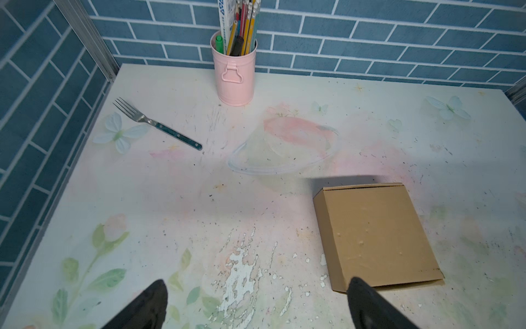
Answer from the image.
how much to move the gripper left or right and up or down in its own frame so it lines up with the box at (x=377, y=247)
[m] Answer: right by 0.194 m, then down by 0.131 m
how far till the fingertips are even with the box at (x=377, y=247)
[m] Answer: approximately 0.151 m
